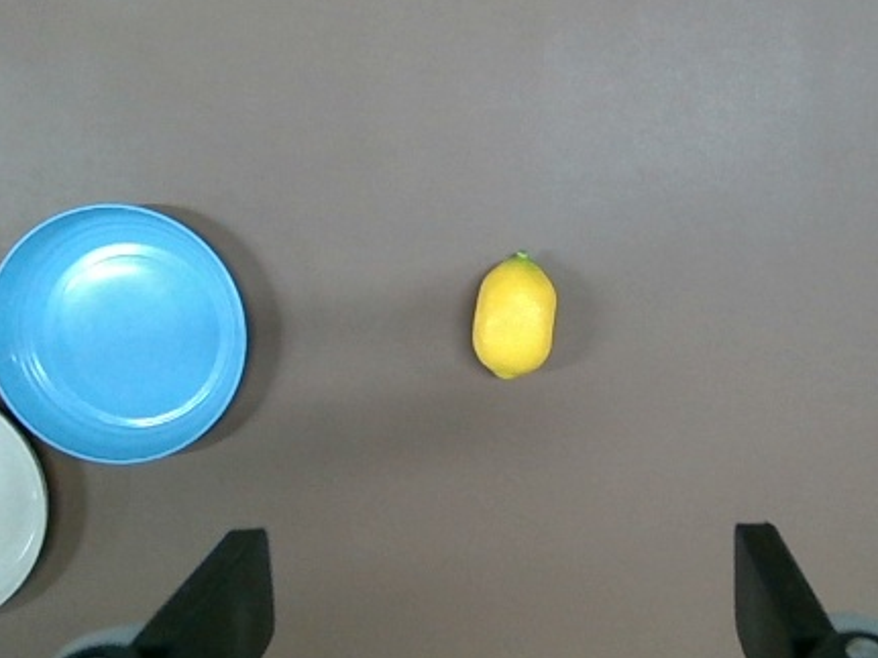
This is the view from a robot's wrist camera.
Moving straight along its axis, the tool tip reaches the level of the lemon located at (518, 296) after 38.4 centimeters.
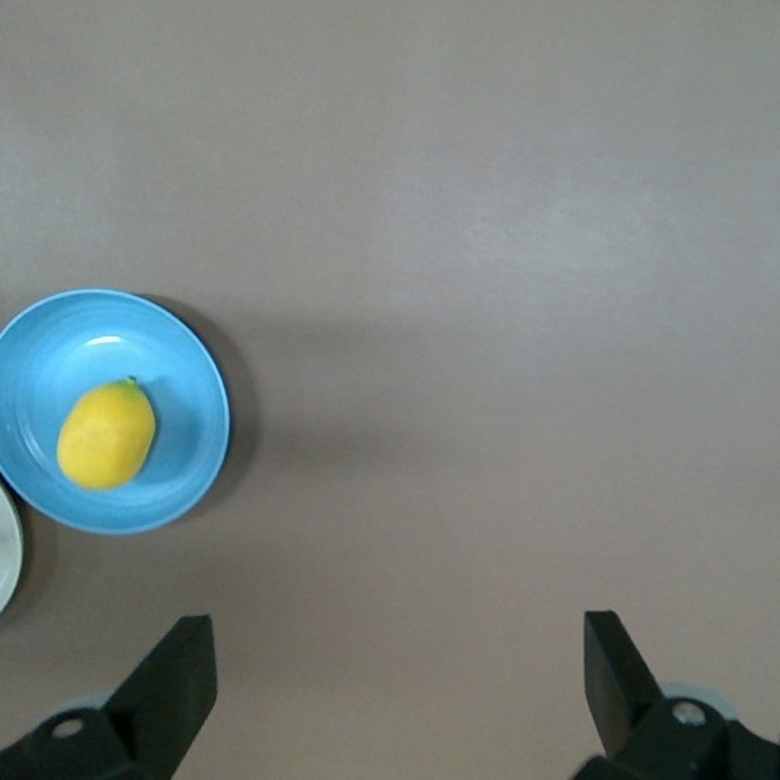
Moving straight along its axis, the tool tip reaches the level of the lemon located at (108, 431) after 29.4 centimeters.
